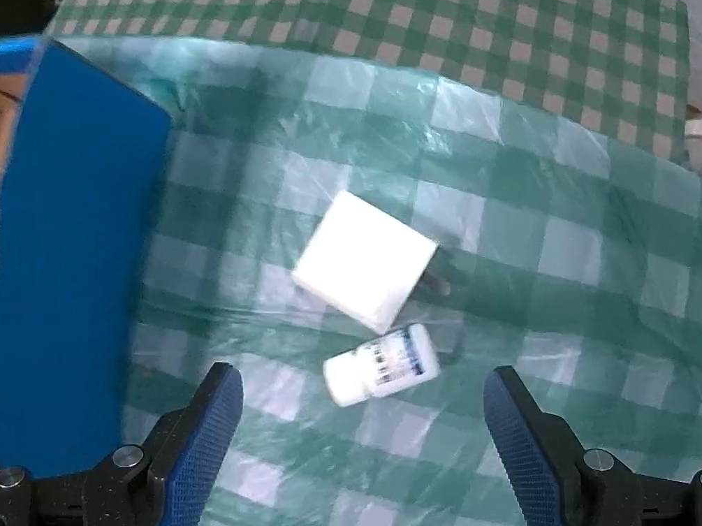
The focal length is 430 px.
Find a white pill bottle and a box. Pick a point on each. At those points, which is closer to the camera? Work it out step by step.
White pill bottle: pixel (399, 360), depth ~ 18.4 cm
Box: pixel (0, 354), depth ~ 12.1 cm
Compare the depths: 12.1 < 18.4
Answer: box
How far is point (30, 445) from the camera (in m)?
0.14
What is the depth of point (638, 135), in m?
0.50
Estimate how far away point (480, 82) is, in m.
0.53
